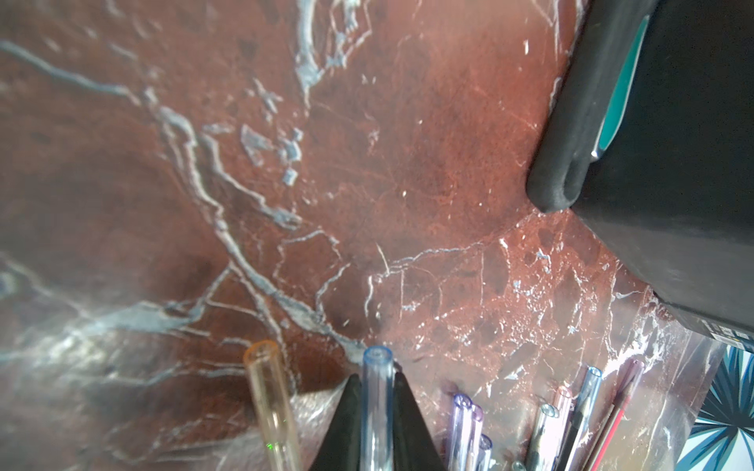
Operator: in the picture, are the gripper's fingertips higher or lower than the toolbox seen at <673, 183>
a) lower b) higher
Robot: a)
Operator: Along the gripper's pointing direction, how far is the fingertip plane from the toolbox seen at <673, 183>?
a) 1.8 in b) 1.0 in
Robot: a)
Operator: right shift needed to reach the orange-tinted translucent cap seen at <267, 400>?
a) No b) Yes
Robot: a)
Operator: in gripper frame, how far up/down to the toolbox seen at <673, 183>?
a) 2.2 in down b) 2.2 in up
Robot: b)
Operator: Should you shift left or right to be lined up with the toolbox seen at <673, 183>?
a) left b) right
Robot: b)
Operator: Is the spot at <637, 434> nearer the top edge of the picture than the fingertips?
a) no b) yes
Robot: a)
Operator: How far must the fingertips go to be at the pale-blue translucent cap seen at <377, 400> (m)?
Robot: 0.005 m
